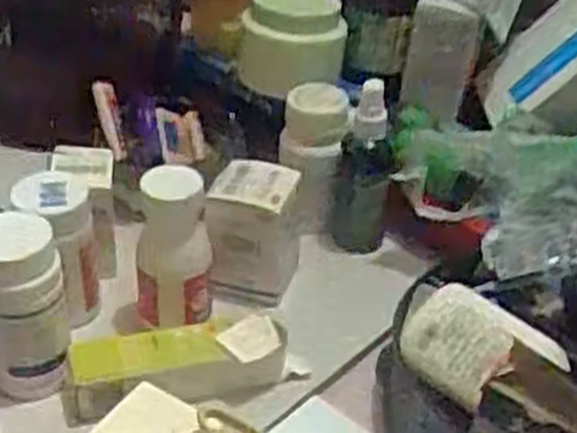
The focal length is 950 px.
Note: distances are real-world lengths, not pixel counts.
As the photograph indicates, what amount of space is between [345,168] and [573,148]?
0.157m

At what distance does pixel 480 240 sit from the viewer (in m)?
0.652

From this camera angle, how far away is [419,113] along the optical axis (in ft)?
2.375

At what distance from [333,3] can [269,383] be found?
324 mm

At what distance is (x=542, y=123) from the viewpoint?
2.330 ft

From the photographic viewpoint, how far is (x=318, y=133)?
688mm

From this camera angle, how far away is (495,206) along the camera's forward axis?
65.6cm

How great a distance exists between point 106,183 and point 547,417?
0.326 meters

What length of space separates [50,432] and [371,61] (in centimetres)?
39.0

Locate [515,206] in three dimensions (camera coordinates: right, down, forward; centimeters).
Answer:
(15.4, -0.7, 65.2)

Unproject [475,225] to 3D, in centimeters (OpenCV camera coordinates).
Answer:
(12.8, 0.6, 65.5)

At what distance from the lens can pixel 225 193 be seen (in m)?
0.628

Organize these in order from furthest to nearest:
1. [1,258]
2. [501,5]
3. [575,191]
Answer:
[501,5]
[575,191]
[1,258]

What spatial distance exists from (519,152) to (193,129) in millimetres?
275

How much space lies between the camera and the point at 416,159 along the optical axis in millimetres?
657

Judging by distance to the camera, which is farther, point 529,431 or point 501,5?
point 501,5

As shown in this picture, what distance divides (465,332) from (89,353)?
0.224 m

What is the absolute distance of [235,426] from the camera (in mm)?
513

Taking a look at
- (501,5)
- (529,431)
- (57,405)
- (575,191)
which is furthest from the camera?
(501,5)

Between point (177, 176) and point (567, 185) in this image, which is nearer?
point (177, 176)

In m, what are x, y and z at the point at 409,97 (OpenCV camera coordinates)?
(0.097, -0.094, 0.763)

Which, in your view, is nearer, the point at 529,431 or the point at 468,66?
the point at 529,431

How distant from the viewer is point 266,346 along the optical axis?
0.576 metres
